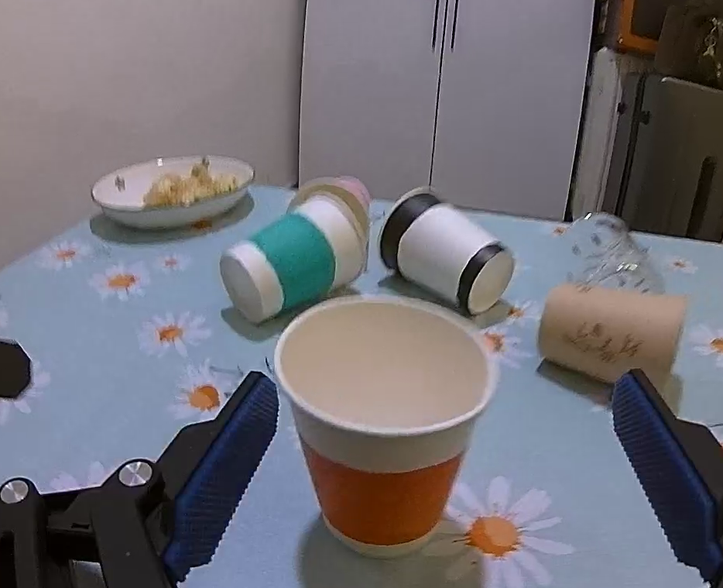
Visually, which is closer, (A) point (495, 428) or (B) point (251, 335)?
(A) point (495, 428)

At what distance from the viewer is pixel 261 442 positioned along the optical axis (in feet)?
0.352

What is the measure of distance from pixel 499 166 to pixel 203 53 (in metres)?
1.055

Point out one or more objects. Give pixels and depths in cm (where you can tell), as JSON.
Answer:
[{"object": "clear glass", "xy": [611, 249]}, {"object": "pink cup", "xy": [354, 187], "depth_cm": 42.5}, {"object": "teal-banded cup", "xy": [292, 266], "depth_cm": 32.3}, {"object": "daisy tablecloth", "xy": [99, 349], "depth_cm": 29.9}, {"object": "black-banded cup", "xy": [447, 249], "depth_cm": 34.2}, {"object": "tan cup", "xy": [611, 331], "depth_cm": 24.6}]

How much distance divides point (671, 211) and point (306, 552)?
3.954 feet

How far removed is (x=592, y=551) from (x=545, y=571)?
2.5cm

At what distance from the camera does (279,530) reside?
0.192 meters

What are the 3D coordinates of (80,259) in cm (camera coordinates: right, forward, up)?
(-28.4, 41.5, 2.7)

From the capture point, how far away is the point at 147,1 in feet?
2.600

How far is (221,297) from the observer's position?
36.9 centimetres

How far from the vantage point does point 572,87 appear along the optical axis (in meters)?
1.377

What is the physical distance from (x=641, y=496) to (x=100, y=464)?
27.7 centimetres

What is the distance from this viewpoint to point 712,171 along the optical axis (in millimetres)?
930

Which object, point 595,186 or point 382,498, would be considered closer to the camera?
point 382,498

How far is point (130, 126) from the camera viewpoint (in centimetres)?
87.5

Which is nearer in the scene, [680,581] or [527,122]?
[680,581]

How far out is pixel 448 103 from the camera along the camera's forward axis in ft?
4.975

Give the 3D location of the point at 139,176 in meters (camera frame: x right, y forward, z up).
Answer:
(-0.305, 0.579, 0.149)
